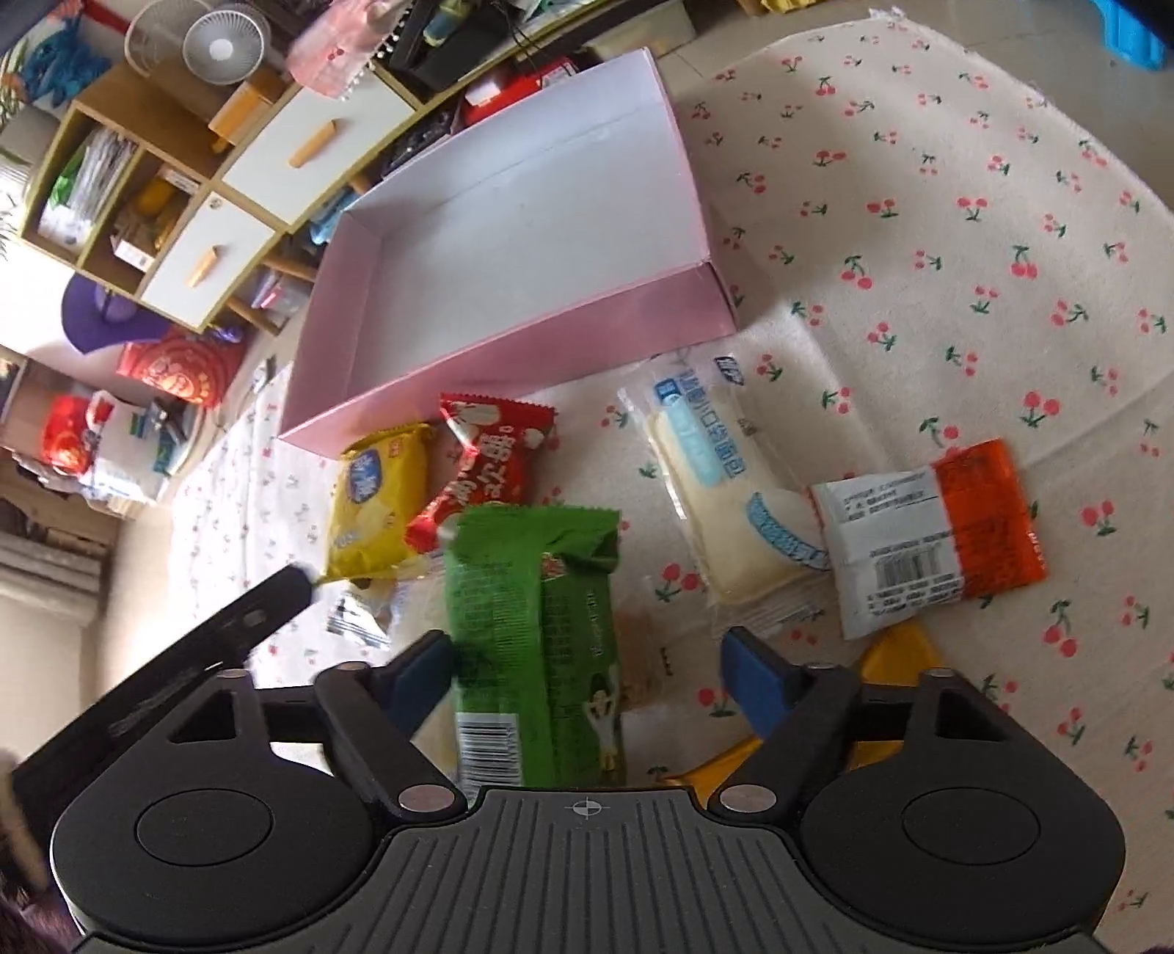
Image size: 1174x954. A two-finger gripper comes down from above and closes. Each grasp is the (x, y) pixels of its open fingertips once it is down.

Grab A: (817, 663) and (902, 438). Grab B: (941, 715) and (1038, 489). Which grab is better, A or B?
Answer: A

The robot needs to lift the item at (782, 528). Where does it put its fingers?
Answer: [[740, 658], [828, 451]]

